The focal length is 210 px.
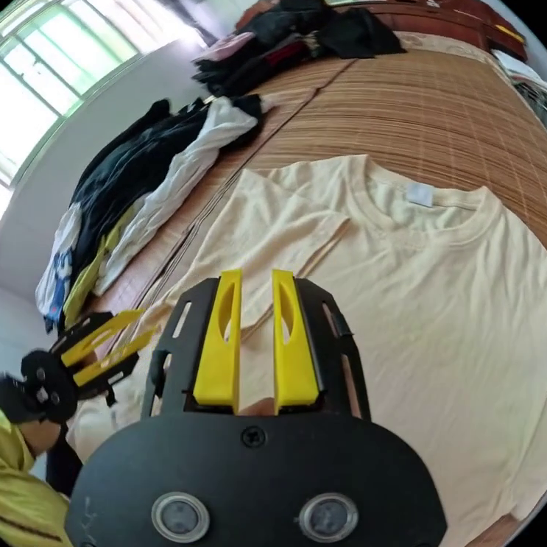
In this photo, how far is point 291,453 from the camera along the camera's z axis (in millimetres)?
39

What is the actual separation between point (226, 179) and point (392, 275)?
402mm

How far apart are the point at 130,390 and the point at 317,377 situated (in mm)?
388

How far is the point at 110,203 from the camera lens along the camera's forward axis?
473 mm

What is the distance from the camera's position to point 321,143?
387 mm

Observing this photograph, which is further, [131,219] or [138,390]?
[131,219]

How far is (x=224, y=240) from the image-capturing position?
0.34 meters

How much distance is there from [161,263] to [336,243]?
0.35m

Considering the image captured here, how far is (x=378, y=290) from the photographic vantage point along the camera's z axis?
22.5cm

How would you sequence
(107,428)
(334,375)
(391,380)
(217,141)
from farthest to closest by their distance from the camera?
(217,141) → (107,428) → (391,380) → (334,375)

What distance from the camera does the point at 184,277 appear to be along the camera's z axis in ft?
1.10

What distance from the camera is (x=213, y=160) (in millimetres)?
494

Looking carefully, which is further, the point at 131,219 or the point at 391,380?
the point at 131,219

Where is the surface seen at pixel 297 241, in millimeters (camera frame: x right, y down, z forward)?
(35, -46, 292)

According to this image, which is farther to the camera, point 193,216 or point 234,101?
point 234,101

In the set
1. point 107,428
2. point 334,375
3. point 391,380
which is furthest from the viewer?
point 107,428

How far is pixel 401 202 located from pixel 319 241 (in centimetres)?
14.0

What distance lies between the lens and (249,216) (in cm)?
34.0

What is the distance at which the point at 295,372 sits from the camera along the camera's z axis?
6.7cm

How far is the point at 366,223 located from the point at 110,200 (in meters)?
0.66

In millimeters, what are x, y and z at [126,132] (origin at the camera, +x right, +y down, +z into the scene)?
(-629, -628, 636)

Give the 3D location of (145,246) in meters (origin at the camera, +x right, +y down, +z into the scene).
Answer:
(-0.332, -0.073, 0.471)

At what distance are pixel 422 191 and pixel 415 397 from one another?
0.27 meters
